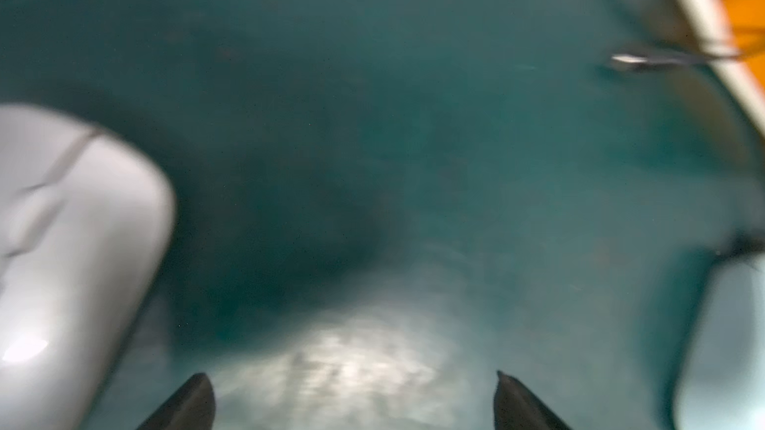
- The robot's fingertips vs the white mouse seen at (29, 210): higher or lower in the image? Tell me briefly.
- The robot's fingertips are lower in the image.
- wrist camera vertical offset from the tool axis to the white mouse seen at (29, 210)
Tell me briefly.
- Around 0.053 metres up, I think.
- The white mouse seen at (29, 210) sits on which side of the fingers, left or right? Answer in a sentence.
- That's left.
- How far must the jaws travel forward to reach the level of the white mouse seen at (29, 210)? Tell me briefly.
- 0.007 metres from the fingertips.
